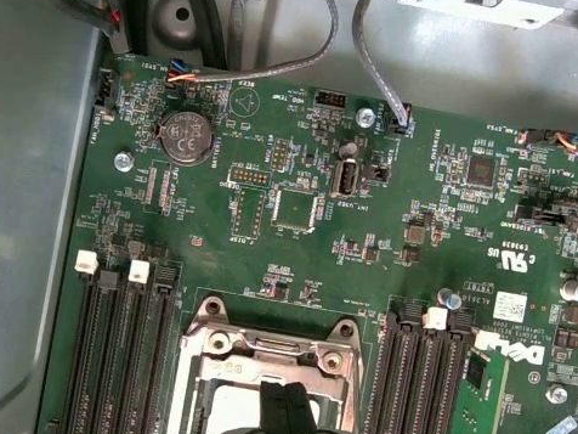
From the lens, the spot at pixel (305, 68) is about 211mm away.
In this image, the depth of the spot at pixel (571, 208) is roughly 209mm.
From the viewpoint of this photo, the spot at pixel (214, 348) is 191mm away.
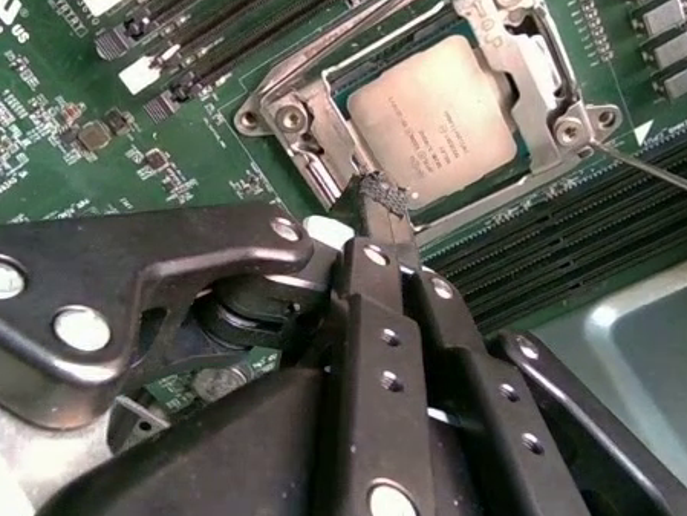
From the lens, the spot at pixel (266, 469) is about 69mm away.
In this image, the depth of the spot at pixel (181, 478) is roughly 63mm.
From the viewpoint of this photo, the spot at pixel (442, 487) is 79mm away.
